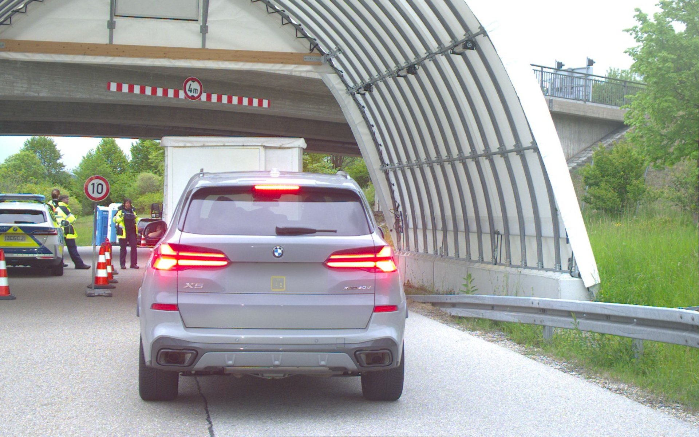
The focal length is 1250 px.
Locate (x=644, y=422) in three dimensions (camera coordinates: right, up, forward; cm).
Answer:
(212, -148, 890)

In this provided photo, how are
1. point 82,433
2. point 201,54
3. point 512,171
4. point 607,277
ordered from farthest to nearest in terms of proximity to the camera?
1. point 201,54
2. point 512,171
3. point 607,277
4. point 82,433

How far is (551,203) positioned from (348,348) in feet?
33.8

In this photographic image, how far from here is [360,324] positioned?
339 inches

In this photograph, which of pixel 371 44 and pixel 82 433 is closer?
pixel 82 433

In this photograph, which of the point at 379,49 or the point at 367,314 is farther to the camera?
the point at 379,49

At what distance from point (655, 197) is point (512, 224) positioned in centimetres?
1631

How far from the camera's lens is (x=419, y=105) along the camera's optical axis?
76.0 ft

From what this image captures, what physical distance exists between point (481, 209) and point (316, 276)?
13.4 m

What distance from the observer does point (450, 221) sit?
23835mm

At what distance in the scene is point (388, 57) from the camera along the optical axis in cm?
2340

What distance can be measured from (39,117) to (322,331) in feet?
114

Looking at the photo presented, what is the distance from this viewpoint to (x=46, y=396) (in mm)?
9551

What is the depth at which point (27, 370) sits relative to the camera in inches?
438

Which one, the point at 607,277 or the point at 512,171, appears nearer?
the point at 607,277

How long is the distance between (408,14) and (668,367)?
33.0 feet

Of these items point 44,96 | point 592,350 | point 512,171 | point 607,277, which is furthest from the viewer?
point 44,96

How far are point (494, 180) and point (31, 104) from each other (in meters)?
24.6

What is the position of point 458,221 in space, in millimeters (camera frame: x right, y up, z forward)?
(2074, -138, 23246)

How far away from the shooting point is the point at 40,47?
2518 centimetres

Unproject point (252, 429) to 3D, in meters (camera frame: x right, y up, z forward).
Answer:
(-0.65, -1.46, 8.52)

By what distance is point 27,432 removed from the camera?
823cm

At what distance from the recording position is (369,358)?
862cm
